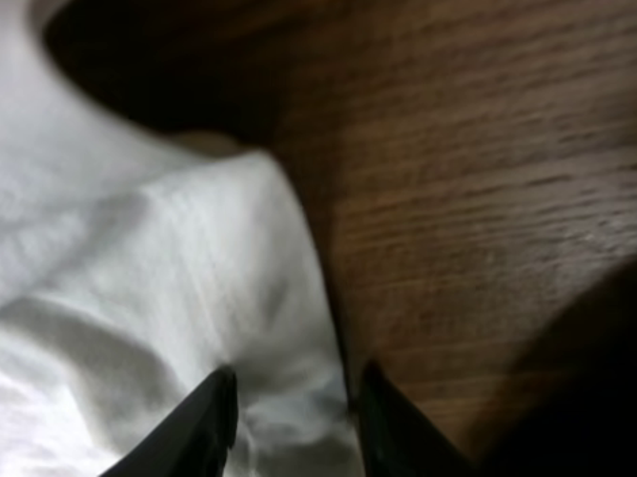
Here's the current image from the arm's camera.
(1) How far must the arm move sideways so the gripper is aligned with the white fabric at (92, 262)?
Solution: Left by 4.0 centimetres.
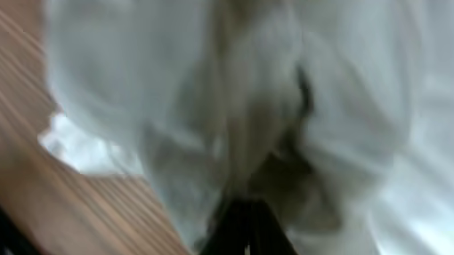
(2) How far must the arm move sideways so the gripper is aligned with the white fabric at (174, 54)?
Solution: Left by 4.4 centimetres.
